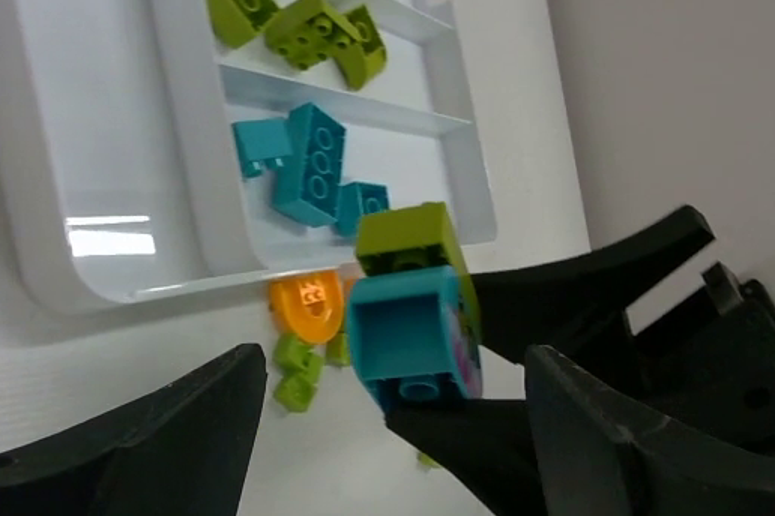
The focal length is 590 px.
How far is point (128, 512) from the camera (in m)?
0.079
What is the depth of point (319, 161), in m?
0.341
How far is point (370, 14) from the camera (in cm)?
42.4
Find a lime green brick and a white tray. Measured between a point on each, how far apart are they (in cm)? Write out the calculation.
Lime green brick: at (296, 393), depth ≈ 32.1 cm
White tray: at (110, 113), depth ≈ 26.1 cm
Difference in the image plane ≈ 15.3 cm
Depth difference = 32.1 - 26.1 = 6.0 cm
Distance = √(difference in the image plane² + depth difference²) = √(15.3² + 6.0²) = 16.4 cm
